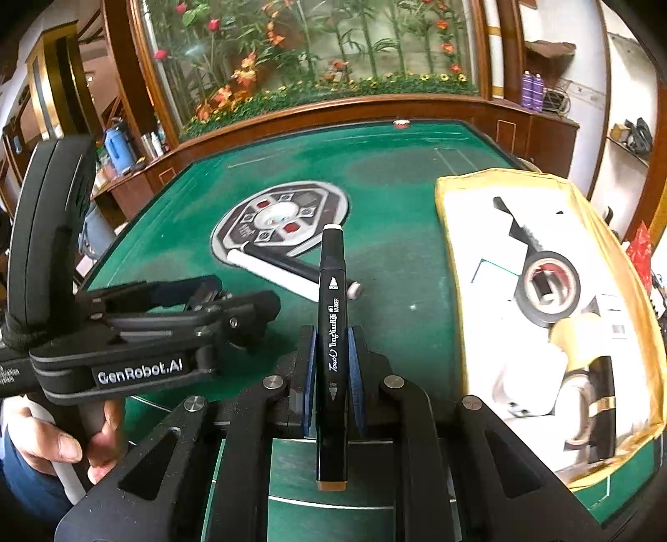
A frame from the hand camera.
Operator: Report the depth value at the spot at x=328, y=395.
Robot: Approx. 10.0cm
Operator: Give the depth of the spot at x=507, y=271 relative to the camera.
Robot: Approx. 15.5cm
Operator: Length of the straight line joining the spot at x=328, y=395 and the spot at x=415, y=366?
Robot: Approx. 9.0cm
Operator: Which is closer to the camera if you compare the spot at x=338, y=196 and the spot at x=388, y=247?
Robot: The spot at x=388, y=247
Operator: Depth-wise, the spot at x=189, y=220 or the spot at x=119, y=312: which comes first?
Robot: The spot at x=119, y=312
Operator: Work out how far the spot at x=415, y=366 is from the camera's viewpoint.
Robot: Approx. 16.5cm
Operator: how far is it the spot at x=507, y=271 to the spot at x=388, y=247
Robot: Approx. 12.4cm
